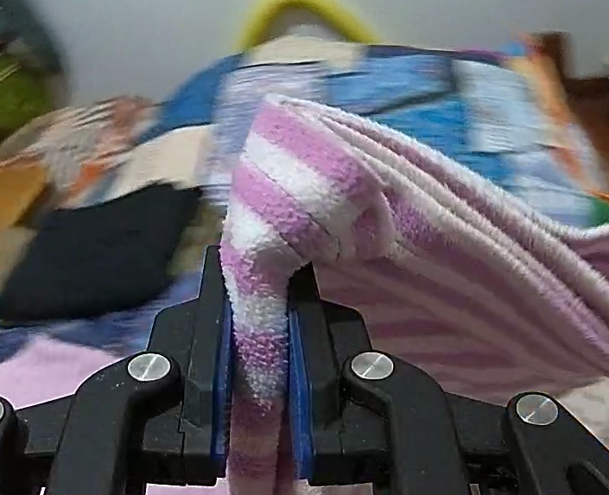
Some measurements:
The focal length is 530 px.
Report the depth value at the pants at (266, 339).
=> 9.9 centimetres
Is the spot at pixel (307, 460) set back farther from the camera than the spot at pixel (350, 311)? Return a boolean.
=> false
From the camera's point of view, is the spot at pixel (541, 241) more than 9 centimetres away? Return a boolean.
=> true
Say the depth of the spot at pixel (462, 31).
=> 160.3 centimetres
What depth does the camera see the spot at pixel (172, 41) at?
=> 172.4 centimetres
